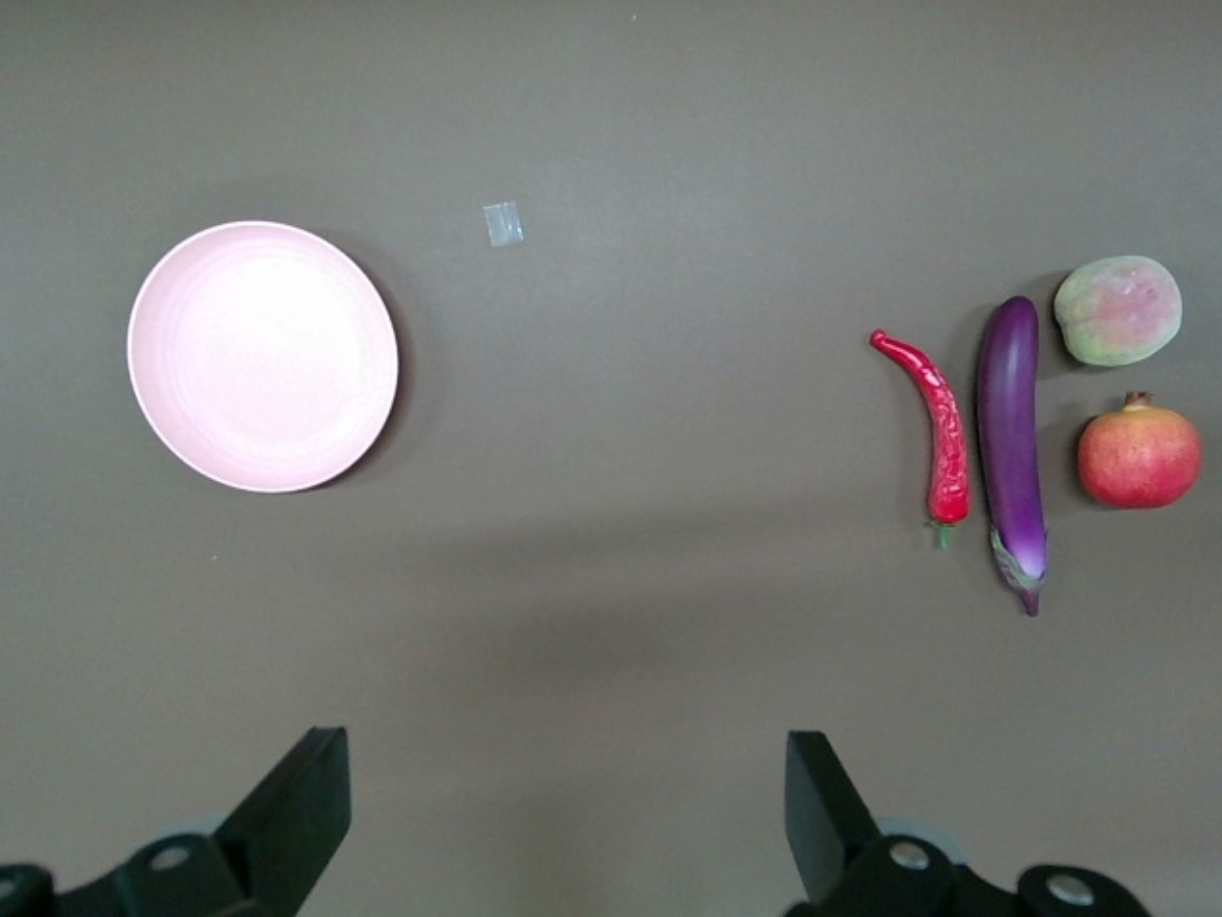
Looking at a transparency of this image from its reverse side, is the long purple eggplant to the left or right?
left
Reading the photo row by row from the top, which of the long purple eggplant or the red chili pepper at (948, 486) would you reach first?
the long purple eggplant
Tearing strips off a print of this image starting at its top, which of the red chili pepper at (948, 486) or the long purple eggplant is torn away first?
the long purple eggplant
